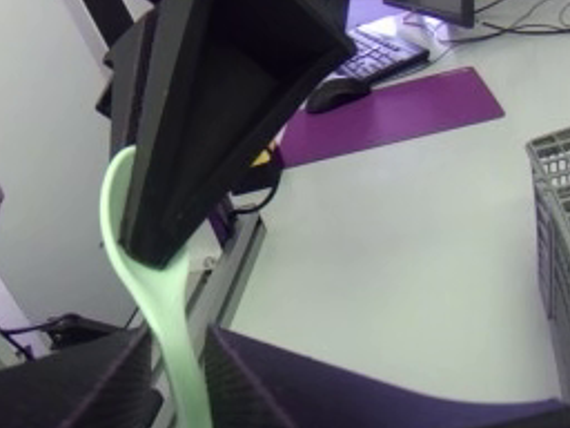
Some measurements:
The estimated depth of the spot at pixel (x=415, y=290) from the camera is 0.42 m.
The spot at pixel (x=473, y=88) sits 0.76 m from the camera.
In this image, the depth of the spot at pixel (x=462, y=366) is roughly 0.33 m.
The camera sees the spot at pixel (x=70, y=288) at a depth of 1.48 m.
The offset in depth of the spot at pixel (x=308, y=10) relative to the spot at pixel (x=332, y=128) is -0.69 m.
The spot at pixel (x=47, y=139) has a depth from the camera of 1.42 m.
